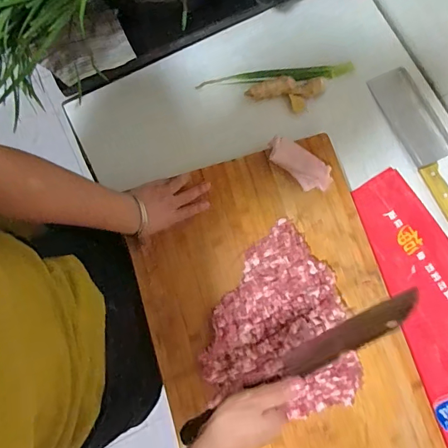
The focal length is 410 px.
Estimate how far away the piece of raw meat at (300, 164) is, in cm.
67.3
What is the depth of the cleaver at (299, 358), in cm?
45.1
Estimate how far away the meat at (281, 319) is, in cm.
61.3
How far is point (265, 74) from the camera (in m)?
0.730
